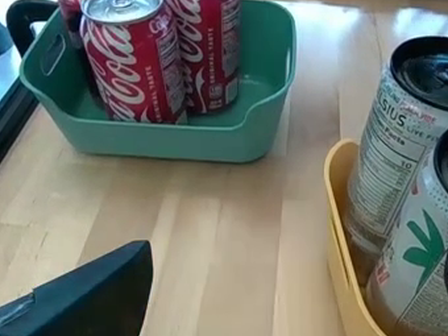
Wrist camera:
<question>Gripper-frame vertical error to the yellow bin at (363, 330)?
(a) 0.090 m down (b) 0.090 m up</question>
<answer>(a) 0.090 m down</answer>
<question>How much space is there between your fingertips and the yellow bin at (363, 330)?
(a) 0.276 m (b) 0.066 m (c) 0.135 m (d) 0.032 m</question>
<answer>(c) 0.135 m</answer>
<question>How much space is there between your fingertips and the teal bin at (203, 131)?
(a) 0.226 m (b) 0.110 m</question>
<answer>(a) 0.226 m</answer>
